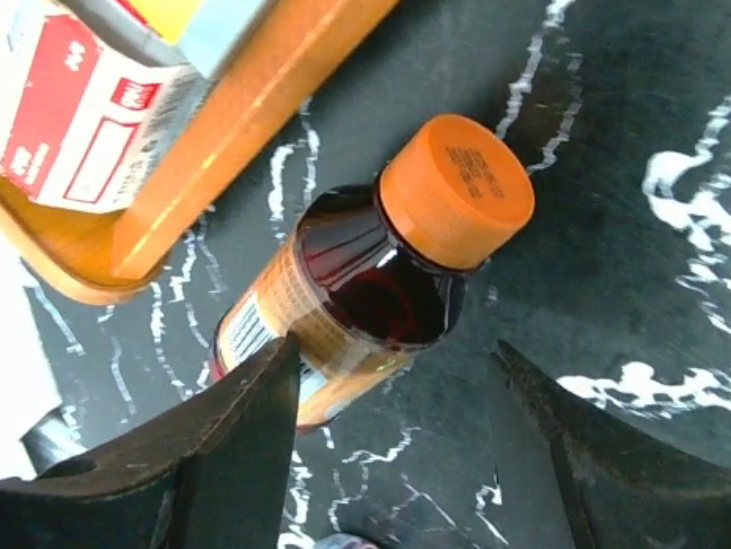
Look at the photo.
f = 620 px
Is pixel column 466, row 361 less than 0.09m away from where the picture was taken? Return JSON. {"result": false}
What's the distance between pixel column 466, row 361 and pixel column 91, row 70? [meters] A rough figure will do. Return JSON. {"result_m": 0.12}
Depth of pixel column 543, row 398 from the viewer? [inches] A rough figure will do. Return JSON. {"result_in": 4}
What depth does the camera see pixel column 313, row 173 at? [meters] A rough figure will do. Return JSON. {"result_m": 0.17}
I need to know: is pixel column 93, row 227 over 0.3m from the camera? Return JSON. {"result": false}
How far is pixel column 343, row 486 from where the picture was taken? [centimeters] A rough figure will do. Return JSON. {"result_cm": 25}
